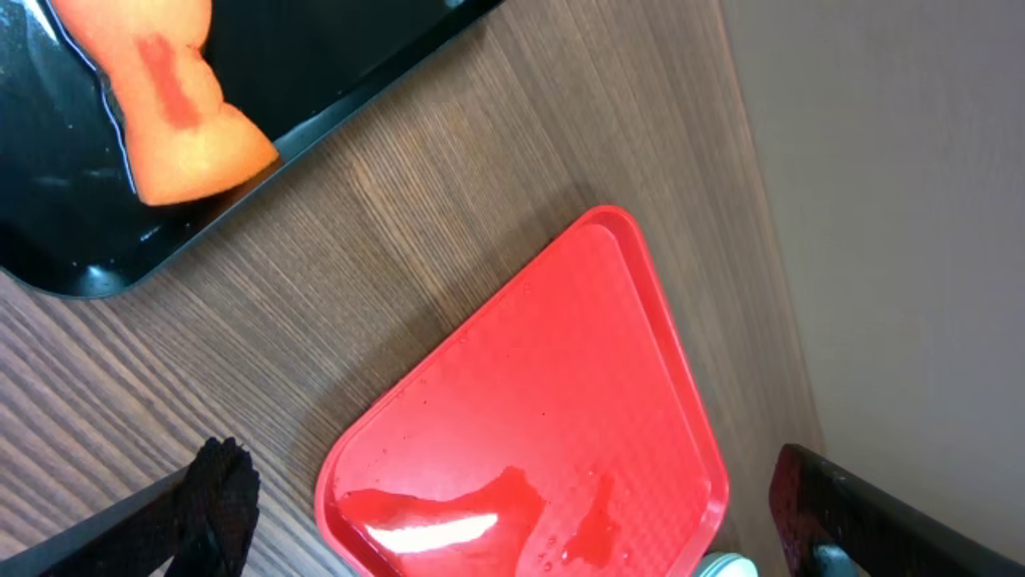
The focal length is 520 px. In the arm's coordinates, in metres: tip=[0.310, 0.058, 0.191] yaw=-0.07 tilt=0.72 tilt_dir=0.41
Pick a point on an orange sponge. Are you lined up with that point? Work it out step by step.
Orange sponge: at (197, 146)
Spot straight below the gripper: (254, 307)
Offset right in the image ≈ -0.024 m
Offset up in the image ≈ 0.072 m
Image right, in the arm's axes = (cos(yaw), sin(yaw)) = (cos(-0.07), sin(-0.07)) = (0.998, -0.070)
Image up, in the arm's axes = (-sin(yaw), cos(yaw)) = (0.070, 0.998)
Move = offset right × image right + offset up × image up = -0.024 × (0.998, -0.070) + 0.072 × (0.070, 0.998) = (-0.019, 0.074) m
Target = tip + move = (0.310, 0.058) + (-0.019, 0.074) = (0.291, 0.132) m
Length of the move = √((-0.019)² + 0.074²) = 0.076 m
Lined up (within 0.02 m)? 0.076 ≥ 0.02, so no
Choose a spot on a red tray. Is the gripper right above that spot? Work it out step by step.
Red tray: at (529, 465)
Spot straight below the gripper: (254, 307)
Offset right in the image ≈ 0.180 m
Offset up in the image ≈ -0.138 m
Image right, in the arm's axes = (cos(yaw), sin(yaw)) = (cos(-0.07), sin(-0.07)) = (0.998, -0.070)
Image up, in the arm's axes = (-sin(yaw), cos(yaw)) = (0.070, 0.998)
Move = offset right × image right + offset up × image up = 0.180 × (0.998, -0.070) + (-0.138) × (0.070, 0.998) = (0.170, -0.150) m
Target = tip + move = (0.310, 0.058) + (0.170, -0.150) = (0.480, -0.092) m
Length of the move = √(0.170² + (-0.150)²) = 0.227 m
Lined up (within 0.02 m)? 0.227 ≥ 0.02, so no
